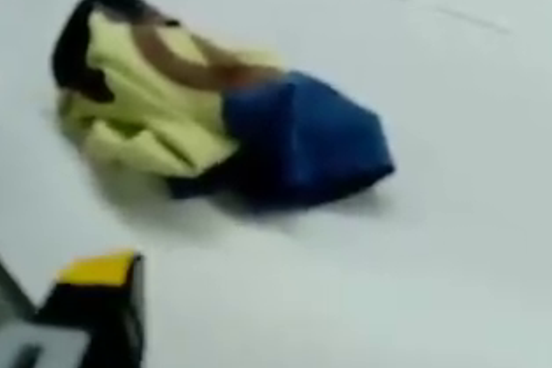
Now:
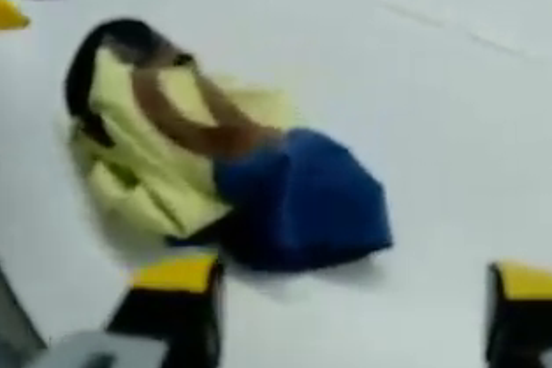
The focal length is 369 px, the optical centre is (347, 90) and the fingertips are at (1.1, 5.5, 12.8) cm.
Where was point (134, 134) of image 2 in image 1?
[138, 82]
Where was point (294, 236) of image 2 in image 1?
[303, 170]
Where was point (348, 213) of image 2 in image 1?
[352, 142]
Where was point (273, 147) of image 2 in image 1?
[278, 80]
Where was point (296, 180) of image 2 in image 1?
[302, 110]
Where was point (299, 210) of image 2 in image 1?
[305, 144]
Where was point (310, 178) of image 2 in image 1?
[313, 111]
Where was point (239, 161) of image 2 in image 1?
[246, 95]
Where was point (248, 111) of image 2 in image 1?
[245, 58]
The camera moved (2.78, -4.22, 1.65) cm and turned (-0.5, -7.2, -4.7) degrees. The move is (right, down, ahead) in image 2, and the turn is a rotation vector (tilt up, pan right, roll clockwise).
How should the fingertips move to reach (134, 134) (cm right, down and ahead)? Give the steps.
Match in image 1: (138, 82)
Lens distortion: too large to triangulate
Depth by eye: about 19.2 cm
Right of the camera: about -12.7 cm
Down from the camera: about 2.6 cm
Offset = (right, down, depth) - fingertips = (-12.7, 2.6, 19.2) - (1.1, 5.5, 12.8) = (-13.8, -2.9, 6.4) cm
If I closed now, would that point be between the fingertips? no
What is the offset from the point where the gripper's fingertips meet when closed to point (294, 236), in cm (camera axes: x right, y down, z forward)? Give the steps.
Match in image 1: (303, 170)
Lens distortion: too large to triangulate
Depth by eye: about 19.5 cm
Right of the camera: about -3.0 cm
Down from the camera: about 8.2 cm
Offset = (right, down, depth) - fingertips = (-3.0, 8.2, 19.5) - (1.1, 5.5, 12.8) = (-4.1, 2.7, 6.7) cm
If I closed now, would that point be between the fingertips? no
